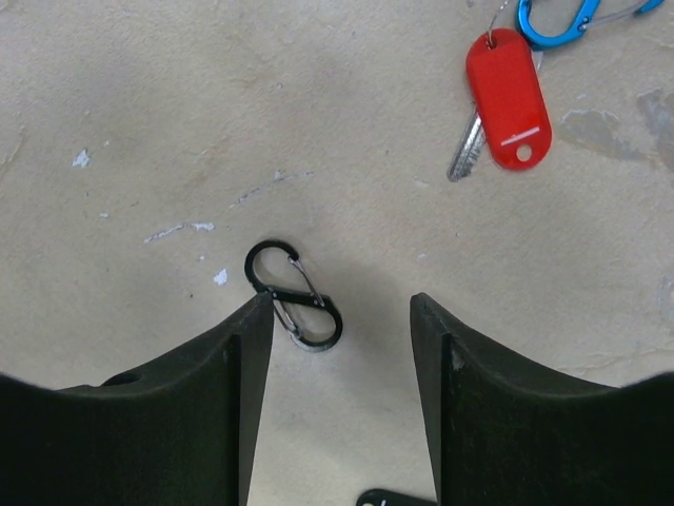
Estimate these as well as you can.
> Would nudging the camera rightward bring the light blue clip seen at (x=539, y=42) closer to the middle of the view?
Yes
> If a tool sits on the right side of the light blue clip in the camera's view and pushes it sideways, will the light blue clip move away from the gripper?
No
